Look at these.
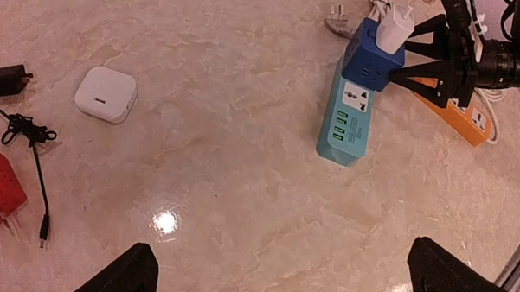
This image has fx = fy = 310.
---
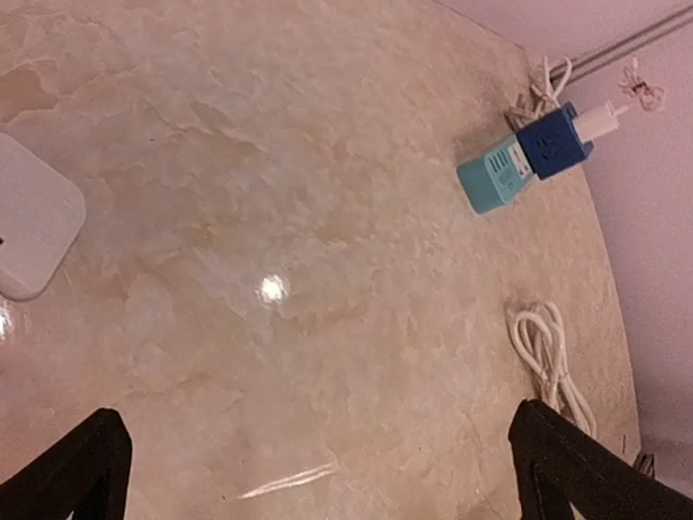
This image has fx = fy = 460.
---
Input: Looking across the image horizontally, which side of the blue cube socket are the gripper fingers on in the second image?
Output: Left
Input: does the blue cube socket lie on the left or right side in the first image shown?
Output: Right
